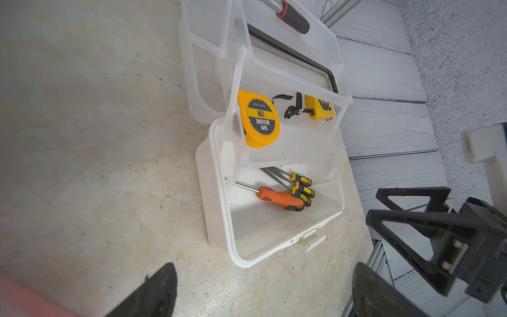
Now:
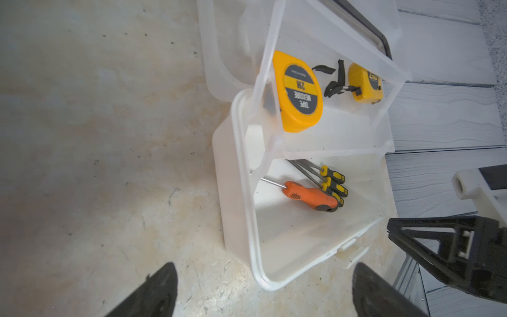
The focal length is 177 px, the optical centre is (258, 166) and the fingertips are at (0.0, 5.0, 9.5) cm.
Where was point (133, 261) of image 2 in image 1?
[133, 255]
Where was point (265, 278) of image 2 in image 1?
[239, 258]
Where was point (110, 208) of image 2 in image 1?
[114, 213]
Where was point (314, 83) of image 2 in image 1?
[272, 111]
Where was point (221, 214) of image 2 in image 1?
[204, 215]
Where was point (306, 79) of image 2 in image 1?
[265, 109]
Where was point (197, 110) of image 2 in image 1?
[182, 131]
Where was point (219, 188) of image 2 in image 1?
[202, 194]
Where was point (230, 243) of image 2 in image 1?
[212, 238]
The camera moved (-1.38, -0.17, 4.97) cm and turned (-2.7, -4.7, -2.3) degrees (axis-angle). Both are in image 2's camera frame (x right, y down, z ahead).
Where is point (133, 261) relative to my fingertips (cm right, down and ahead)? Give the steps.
Match in image 1: (133, 255)
Lens distortion: small
Without the rotation = (133, 255) rotated by (2.7, 4.7, 2.3) degrees = (153, 236)
Disparity in y = 236 − 261 = -25 px
Pixels from centre = 236 − 166 = 70 px
Depth = (focal length × move down − pixels from centre × move ahead) ÷ disparity = (177 × (-0.17) − 70 × 4.97) ÷ (-25) = (-30.09 − 347.9) ÷ (-25) = -377.99 ÷ (-25) = 15.1 cm
Right of the camera ≈ -10.7 cm
Down from the camera ≈ 7.6 cm
Offset = (right, down, depth) − fingertips = (-10.7, 7.6, 15.1) − (0.0, 5.0, 9.5) = (-10.7, 2.6, 5.6) cm
Between the fingers? no
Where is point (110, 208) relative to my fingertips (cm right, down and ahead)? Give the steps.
Match in image 1: (114, 213)
Lens distortion: small
Without the rotation = (114, 213) rotated by (2.7, 4.7, 2.3) degrees = (136, 197)
Disparity in x = 136 − 110 = 26 px
Pixels from centre = 136 − 258 = -122 px
Depth = (focal length × move right − pixels from centre × move ahead) ÷ disparity = (177 × (-1.38) − (-122) × 4.97) ÷ 26 = (-244.26 − (-606.34)) ÷ 26 = 362.08 ÷ 26 = 13.9 cm
Right of the camera ≈ -11.7 cm
Down from the camera ≈ 3.1 cm
Offset = (right, down, depth) − fingertips = (-11.7, 3.1, 13.9) − (0.0, 5.0, 9.5) = (-11.7, -1.9, 4.4) cm
Between the fingers? no
